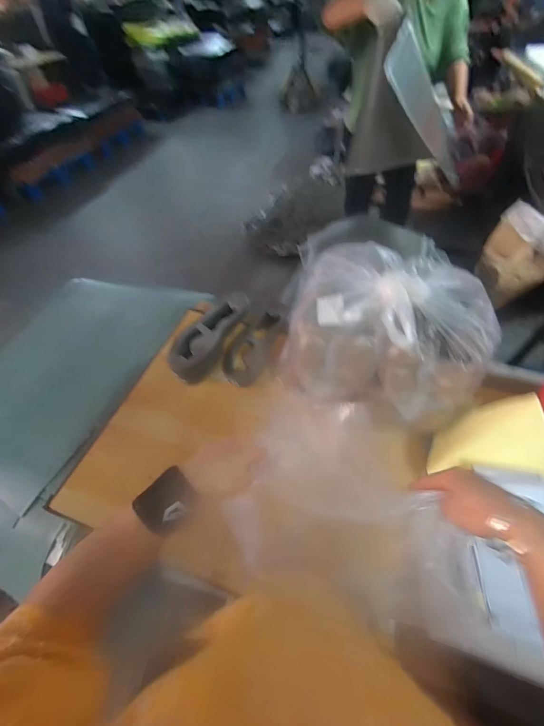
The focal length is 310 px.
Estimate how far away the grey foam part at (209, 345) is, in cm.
85.9
